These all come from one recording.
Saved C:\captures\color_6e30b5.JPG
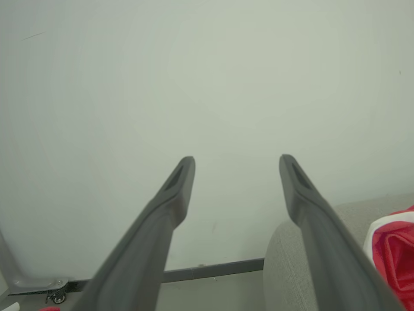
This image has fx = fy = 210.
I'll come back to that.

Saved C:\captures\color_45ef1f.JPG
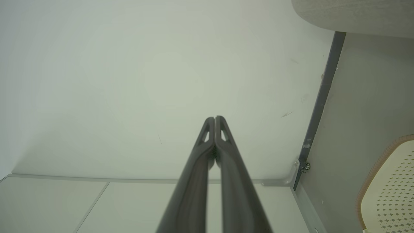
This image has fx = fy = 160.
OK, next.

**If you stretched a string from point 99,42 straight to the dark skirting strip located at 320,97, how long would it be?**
106.1 cm

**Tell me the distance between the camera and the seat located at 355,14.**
28.5 cm

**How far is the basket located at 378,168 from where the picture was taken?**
38.9 cm

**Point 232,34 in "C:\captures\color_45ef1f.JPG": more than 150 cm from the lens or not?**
no

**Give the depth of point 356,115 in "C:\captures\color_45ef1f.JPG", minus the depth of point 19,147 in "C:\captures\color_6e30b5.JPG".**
-10.7 cm

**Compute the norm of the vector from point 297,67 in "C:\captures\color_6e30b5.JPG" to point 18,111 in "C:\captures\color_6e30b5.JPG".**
84.8 cm

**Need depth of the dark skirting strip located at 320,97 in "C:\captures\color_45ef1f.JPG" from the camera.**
79.6 cm

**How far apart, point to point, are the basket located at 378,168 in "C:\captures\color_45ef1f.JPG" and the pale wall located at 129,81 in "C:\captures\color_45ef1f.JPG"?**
95.2 cm

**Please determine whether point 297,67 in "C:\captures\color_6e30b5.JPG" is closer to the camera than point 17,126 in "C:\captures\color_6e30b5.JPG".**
yes

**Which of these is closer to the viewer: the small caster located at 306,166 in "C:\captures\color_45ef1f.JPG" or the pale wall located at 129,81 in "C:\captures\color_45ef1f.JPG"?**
the pale wall

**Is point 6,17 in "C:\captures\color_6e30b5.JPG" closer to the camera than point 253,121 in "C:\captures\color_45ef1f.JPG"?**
yes

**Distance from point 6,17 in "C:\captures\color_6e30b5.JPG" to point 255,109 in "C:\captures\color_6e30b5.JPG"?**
72.7 cm

